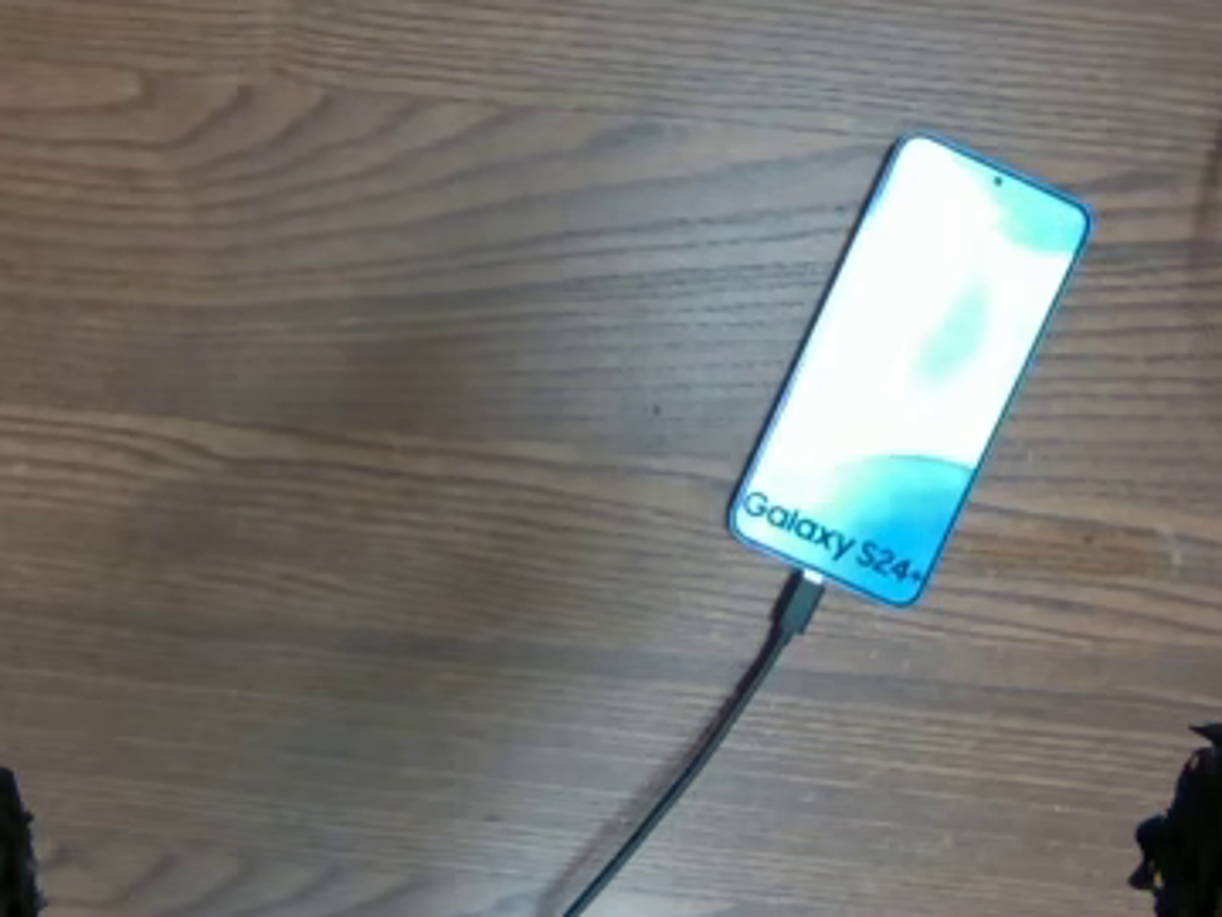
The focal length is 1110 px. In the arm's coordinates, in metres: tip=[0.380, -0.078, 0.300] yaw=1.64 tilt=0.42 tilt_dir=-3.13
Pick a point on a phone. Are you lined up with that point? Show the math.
Phone: at (958, 263)
Spot straight below the gripper: (538, 502)
Error right in the picture ≈ 0.147 m
Error up in the picture ≈ 0.087 m
Picture right, in the arm's axes = (cos(yaw), sin(yaw)) = (cos(1.64), sin(1.64)) = (-0.069, 0.998)
Picture up, in the arm's axes = (-sin(yaw), cos(yaw)) = (-0.998, -0.069)
Move = error right × picture right + error up × picture up = 0.147 × (-0.069, 0.998) + 0.087 × (-0.998, -0.069) = (-0.097, 0.141) m
New position = tip + move = (0.380, -0.078) + (-0.097, 0.141) = (0.283, 0.063) m
Distance to move = √((-0.097)² + 0.141²) = 0.171 m
Lined up (within 0.02 m)? 0.171 ≥ 0.02, so no
